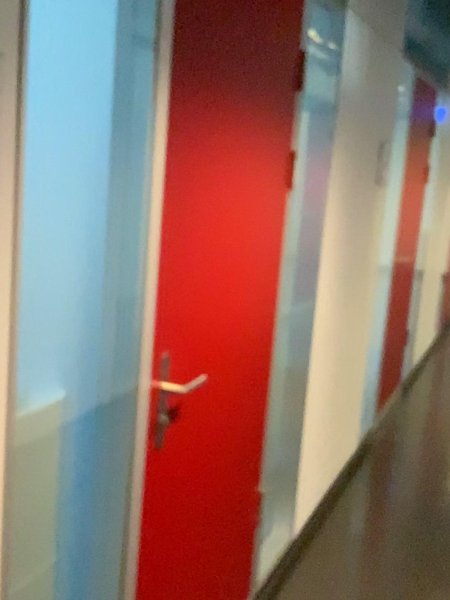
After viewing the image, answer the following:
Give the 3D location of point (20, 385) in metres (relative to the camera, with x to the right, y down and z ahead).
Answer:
(-0.38, 0.16, 1.61)

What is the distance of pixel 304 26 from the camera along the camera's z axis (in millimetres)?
2725

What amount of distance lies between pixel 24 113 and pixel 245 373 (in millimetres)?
1344

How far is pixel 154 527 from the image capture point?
6.81 feet

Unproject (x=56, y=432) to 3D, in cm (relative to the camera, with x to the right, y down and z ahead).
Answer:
(-34, 27, 174)

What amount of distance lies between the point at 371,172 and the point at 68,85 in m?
2.38

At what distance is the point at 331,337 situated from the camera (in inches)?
142

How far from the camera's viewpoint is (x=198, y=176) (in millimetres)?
2033

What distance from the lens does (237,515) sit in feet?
8.84

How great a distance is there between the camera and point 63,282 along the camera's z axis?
170 cm

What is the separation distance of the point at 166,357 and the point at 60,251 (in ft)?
1.43

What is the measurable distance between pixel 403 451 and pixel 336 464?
2.45 feet

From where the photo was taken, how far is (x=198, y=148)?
2008mm

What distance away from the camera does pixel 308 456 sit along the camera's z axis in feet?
11.8

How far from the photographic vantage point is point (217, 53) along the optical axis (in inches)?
80.0

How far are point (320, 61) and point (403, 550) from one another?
6.64 feet

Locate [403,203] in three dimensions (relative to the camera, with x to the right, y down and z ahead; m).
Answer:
(1.03, -0.56, 4.87)
